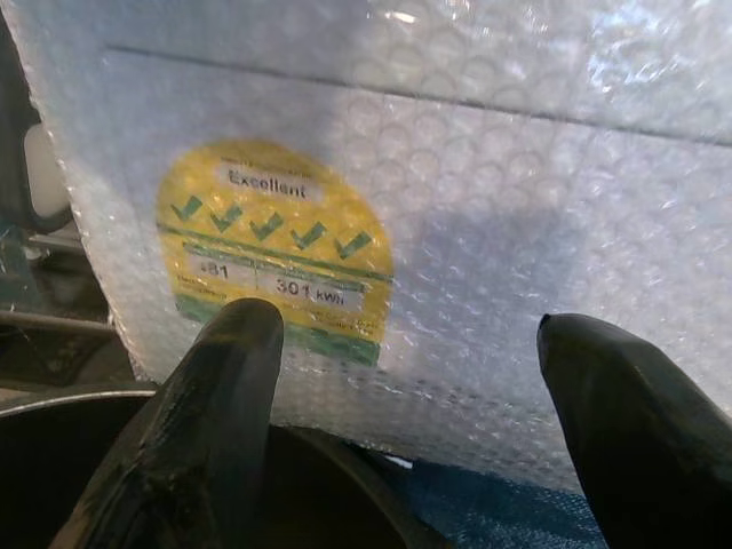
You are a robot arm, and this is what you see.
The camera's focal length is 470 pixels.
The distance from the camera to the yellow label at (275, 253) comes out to 6.4 inches.
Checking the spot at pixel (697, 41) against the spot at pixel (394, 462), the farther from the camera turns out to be the spot at pixel (394, 462).
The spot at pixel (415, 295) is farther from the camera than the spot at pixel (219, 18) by 1.7 inches.
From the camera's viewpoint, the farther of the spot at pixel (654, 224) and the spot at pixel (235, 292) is the spot at pixel (235, 292).
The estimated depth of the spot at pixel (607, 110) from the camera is 4.6 inches.
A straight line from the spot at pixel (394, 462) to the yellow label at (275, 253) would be 5.4 inches long.
